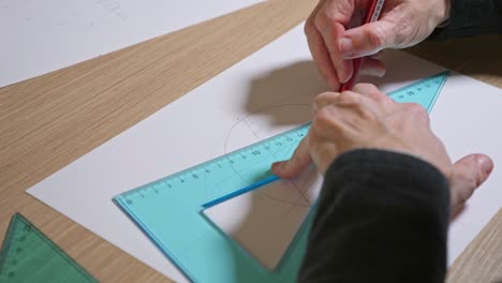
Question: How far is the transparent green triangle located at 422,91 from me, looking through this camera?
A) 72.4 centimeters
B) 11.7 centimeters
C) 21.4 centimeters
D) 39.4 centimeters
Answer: A

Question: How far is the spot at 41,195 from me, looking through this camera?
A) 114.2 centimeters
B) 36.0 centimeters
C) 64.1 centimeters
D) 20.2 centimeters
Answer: C

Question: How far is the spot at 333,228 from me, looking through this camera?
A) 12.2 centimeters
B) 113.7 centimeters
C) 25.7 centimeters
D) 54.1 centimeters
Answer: D

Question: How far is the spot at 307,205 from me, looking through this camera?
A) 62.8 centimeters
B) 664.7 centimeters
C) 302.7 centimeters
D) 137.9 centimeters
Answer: A

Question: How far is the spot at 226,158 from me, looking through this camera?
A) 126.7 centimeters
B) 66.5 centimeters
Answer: B

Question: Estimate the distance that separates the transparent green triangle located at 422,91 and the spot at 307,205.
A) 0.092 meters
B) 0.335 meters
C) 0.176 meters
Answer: C

